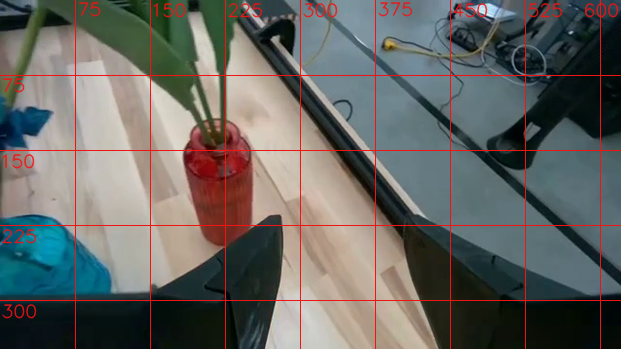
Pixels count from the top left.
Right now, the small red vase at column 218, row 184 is 14.9 centimeters from the gripper tips.
